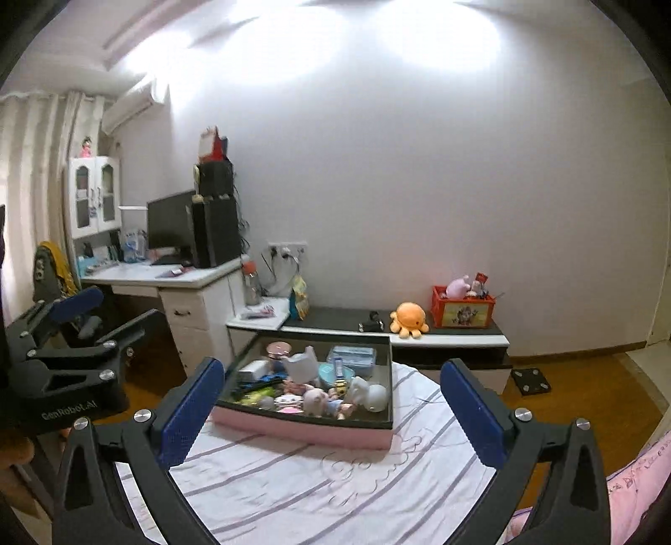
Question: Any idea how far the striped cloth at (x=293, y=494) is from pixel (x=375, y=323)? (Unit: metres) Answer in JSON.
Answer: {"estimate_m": 1.03}

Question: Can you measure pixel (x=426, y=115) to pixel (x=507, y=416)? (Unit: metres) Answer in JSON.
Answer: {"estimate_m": 1.48}

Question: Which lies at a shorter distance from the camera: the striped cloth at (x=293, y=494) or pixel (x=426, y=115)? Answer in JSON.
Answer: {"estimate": "striped cloth at (x=293, y=494)"}

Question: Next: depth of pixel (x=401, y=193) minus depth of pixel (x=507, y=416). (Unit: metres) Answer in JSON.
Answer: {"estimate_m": 1.19}

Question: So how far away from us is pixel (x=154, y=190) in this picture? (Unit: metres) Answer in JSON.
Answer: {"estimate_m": 1.58}

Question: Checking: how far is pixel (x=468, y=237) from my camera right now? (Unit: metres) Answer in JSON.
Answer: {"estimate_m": 1.26}

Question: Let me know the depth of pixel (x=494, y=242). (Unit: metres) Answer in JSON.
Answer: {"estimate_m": 1.23}

